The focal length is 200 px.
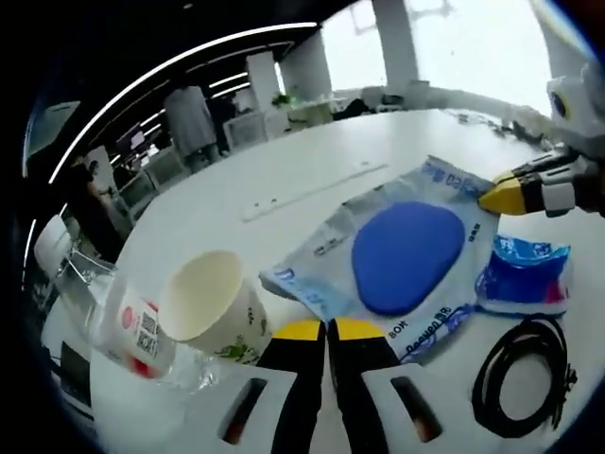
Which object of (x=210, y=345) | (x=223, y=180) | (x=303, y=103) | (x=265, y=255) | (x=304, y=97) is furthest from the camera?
(x=304, y=97)

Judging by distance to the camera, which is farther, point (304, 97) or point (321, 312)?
point (304, 97)

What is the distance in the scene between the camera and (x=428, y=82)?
4.200 feet

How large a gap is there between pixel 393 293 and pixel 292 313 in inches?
3.74

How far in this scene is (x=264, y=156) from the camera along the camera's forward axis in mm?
595

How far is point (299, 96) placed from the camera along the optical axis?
4575mm

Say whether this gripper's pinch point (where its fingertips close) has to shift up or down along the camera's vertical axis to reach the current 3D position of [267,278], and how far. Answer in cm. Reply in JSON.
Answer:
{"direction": "up", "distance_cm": 2.1}

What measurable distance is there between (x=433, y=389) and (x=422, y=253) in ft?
0.348

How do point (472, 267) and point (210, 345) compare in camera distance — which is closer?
point (210, 345)

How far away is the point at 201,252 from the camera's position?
0.891 ft

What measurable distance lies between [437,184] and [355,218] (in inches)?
3.68

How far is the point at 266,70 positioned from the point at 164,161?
4101 mm

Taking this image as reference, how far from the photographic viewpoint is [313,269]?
0.465 feet

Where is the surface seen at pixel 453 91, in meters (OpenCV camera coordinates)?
(1.508, -1.639, 1.503)

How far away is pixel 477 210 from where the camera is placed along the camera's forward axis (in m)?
0.139

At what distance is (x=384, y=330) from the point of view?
112 mm

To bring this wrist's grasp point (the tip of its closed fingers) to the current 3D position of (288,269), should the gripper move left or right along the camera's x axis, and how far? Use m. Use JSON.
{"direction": "left", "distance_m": 0.021}

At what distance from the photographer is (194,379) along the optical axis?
0.403ft

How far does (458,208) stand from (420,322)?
0.109m

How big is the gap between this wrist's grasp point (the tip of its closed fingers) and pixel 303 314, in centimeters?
5.2

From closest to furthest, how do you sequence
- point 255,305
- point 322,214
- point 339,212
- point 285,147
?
point 255,305
point 339,212
point 322,214
point 285,147

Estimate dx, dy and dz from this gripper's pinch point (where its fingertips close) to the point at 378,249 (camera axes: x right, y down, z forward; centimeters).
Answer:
(4.4, -3.9, 2.0)

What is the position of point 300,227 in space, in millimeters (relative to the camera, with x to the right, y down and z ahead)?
(-30, -8, 267)

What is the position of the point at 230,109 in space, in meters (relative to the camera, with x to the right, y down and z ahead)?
(-0.968, -1.297, 1.643)

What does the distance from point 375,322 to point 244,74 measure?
590.2cm

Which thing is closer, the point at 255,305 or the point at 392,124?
the point at 255,305

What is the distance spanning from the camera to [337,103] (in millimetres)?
2427
